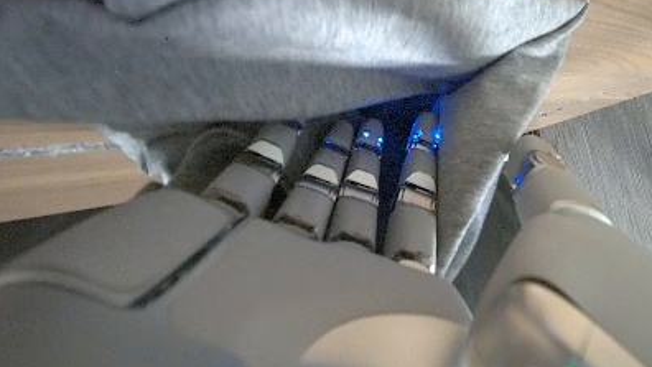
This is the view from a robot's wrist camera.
The distance from the camera to the spot at x=611, y=73 comes out to 36.9 centimetres.
In the real scene, the spot at x=588, y=142 and the spot at x=611, y=73 are separated by 164.9 centimetres, point to point.
As the crow flies, the spot at x=270, y=20 to the spot at x=102, y=41 is 3.8 centimetres.
Of the spot at x=588, y=142 and the spot at x=109, y=32, the one farther from the camera is the spot at x=588, y=142.
The spot at x=102, y=41 sits 9.1 centimetres from the camera.
The direct distance between the spot at x=376, y=84 and the spot at x=567, y=130 works out to 207.8 centimetres.
The distance from the camera to the spot at x=376, y=84 comes out to 12.8 centimetres.
